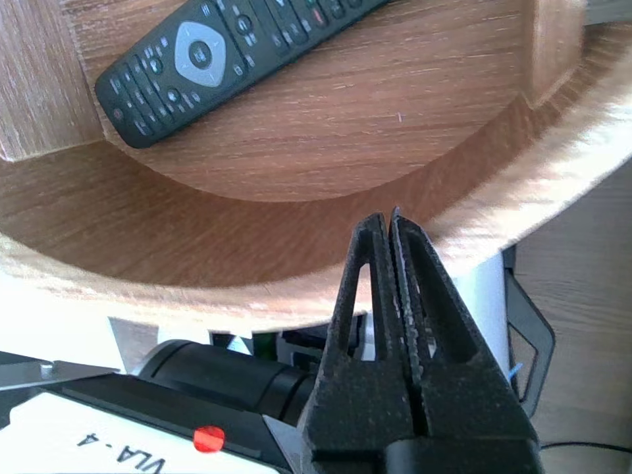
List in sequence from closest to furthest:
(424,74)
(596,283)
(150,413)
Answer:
(424,74), (150,413), (596,283)

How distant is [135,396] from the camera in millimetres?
304

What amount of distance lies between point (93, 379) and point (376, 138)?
27.0 centimetres

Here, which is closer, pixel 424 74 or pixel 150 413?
pixel 424 74

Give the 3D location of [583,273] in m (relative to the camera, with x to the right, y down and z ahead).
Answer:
(0.448, 0.061, 0.675)

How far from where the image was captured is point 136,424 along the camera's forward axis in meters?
0.283

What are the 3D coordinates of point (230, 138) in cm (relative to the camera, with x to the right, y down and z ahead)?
(-4.9, -5.7, 24.9)

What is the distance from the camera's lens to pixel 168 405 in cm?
29.8

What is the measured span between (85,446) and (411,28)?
1.005ft

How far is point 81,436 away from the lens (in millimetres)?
277

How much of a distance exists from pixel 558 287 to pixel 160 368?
0.644 meters

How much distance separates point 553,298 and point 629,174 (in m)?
0.235

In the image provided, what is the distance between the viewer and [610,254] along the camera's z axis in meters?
0.650

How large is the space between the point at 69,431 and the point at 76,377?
4.9 centimetres

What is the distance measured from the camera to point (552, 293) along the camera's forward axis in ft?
2.314

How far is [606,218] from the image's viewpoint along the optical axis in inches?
24.91

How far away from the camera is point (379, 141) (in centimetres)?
21.5

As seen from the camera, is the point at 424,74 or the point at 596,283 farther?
the point at 596,283

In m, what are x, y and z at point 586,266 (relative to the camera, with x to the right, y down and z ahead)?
(0.449, 0.050, 0.670)

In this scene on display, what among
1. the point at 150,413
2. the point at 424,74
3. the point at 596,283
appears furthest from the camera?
the point at 596,283

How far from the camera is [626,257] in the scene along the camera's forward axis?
2.103 ft

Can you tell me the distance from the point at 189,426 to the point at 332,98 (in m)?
0.226
